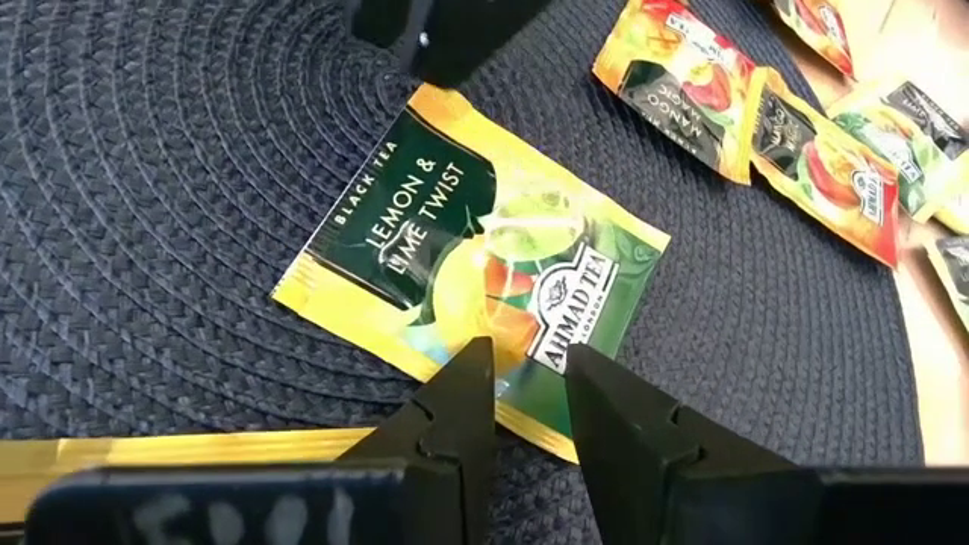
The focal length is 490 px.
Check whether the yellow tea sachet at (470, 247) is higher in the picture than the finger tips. yes
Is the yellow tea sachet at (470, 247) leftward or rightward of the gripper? left
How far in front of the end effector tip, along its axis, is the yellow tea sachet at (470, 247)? 13 mm
